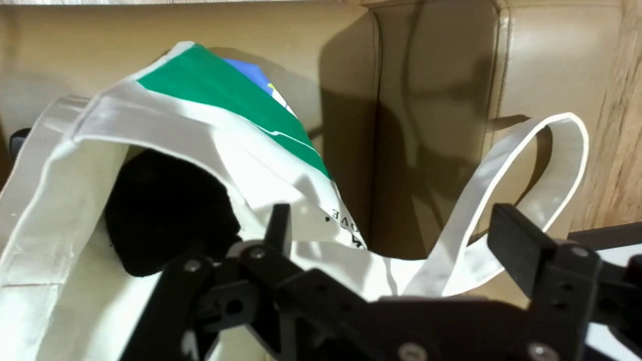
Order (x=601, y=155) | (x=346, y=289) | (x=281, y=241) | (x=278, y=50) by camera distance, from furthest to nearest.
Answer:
(x=601, y=155), (x=278, y=50), (x=281, y=241), (x=346, y=289)

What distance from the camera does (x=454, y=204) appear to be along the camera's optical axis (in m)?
0.325

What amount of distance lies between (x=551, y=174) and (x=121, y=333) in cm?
34.8

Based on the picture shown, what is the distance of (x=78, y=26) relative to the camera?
1.353ft

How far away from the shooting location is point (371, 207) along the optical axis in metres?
0.557

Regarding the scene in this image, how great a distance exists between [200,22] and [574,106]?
15.31 inches

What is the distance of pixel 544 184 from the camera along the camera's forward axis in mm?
291

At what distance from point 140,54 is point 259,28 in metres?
0.138

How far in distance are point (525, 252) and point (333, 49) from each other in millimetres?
384

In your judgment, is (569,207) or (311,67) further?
(311,67)

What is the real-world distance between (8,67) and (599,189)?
1511 millimetres

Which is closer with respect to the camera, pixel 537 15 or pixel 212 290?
pixel 212 290

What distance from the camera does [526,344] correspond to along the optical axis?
71 millimetres

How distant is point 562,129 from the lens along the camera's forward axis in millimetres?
265

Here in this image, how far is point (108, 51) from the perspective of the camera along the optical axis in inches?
16.23

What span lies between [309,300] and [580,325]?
58 mm

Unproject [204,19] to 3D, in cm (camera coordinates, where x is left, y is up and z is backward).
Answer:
(14.0, 19.1, -43.2)

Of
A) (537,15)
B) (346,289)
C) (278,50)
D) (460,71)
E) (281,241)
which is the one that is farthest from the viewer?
(278,50)

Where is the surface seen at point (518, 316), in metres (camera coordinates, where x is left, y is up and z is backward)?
(-0.045, -0.031, -0.084)

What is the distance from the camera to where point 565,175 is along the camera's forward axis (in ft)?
0.917

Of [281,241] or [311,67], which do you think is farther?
[311,67]

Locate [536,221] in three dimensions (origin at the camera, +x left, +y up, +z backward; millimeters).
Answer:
(-166, -31, -287)

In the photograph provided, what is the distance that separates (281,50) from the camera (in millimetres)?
445
